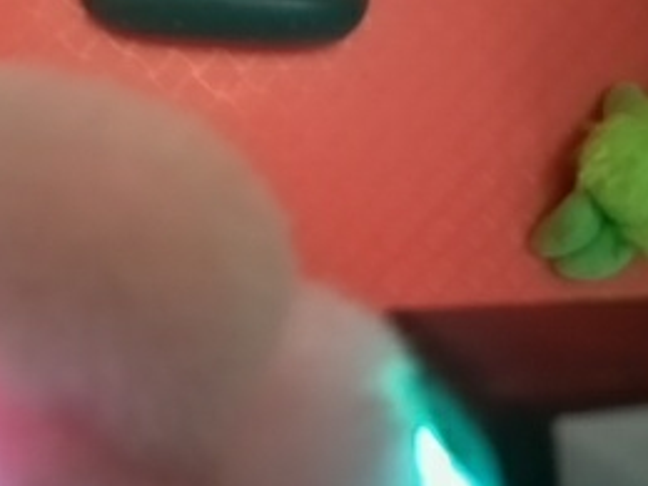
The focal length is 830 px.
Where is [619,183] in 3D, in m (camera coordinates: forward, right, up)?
(0.211, 0.071, 0.015)

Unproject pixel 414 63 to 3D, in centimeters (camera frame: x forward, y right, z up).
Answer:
(22.1, 2.5, 4.7)

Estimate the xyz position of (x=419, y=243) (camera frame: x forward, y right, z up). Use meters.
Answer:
(0.229, 0.026, 0.000)

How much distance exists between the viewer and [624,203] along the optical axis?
0.21m

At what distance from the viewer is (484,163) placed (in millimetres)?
229

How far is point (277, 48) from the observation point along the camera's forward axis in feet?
0.70

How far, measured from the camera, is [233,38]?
7.84 inches

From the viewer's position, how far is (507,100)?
0.23 metres

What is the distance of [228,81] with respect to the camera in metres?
0.21

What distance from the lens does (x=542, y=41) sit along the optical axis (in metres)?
0.23

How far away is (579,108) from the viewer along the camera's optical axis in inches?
9.14

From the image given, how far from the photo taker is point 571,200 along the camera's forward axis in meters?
0.23
